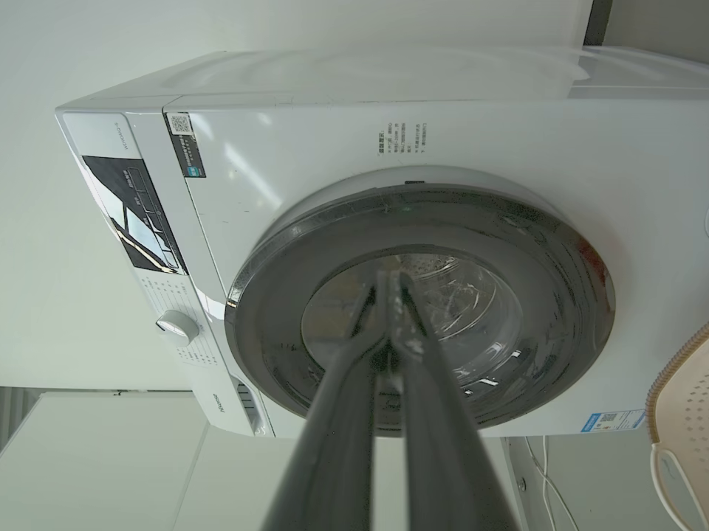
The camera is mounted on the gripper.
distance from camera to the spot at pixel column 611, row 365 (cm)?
The spot at pixel column 611, row 365 sits about 55.4 cm away.
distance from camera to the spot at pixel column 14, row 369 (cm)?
The spot at pixel column 14, row 369 sits about 155.9 cm away.
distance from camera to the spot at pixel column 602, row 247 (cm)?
The spot at pixel column 602, row 247 sits about 41.9 cm away.
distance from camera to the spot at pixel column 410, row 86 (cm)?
The spot at pixel column 410, row 86 sits about 38.2 cm away.
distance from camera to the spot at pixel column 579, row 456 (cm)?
The spot at pixel column 579, row 456 sits about 97.0 cm away.
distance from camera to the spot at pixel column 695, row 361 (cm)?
The spot at pixel column 695, row 361 sits about 41.9 cm away.
